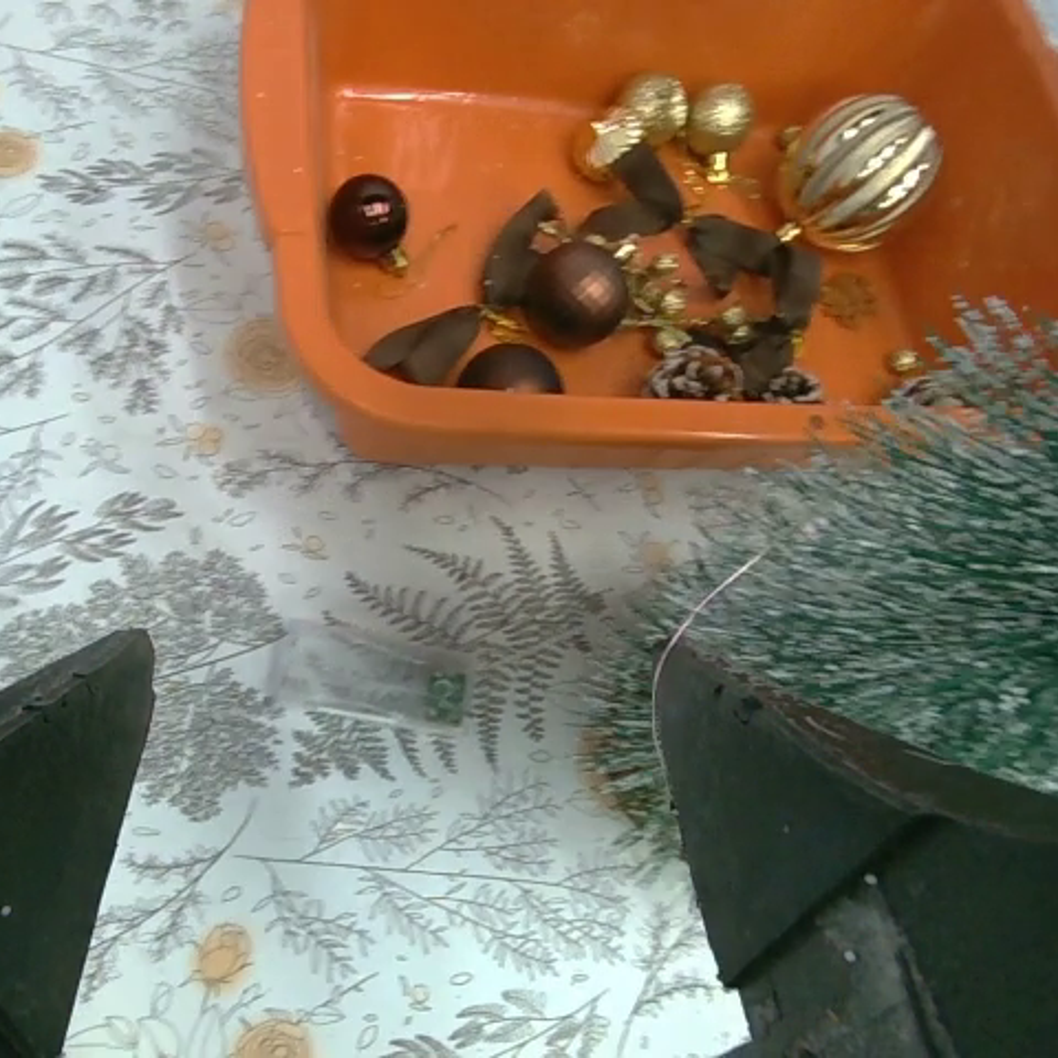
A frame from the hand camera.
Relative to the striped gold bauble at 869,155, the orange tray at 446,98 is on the left in the image.
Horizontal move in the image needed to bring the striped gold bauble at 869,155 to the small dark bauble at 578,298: left.
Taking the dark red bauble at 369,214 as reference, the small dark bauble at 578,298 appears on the right side in the photo.
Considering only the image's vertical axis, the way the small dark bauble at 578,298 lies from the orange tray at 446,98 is down.
